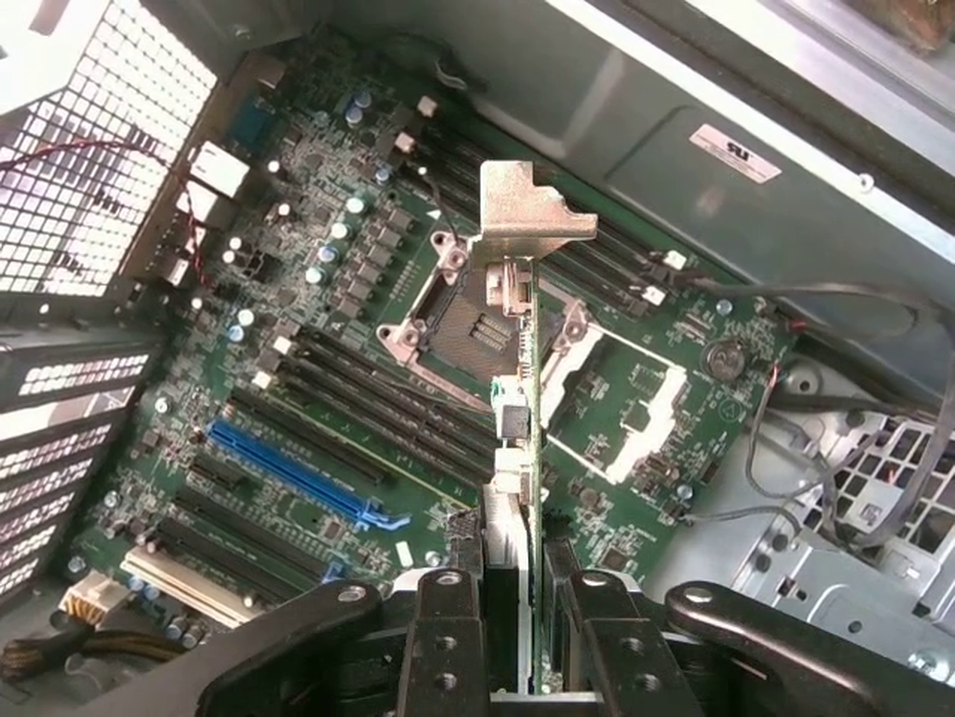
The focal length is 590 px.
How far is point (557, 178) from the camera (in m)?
0.30
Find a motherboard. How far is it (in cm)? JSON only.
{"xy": [314, 432], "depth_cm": 30.7}
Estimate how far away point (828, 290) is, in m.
0.23
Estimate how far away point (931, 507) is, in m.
0.26
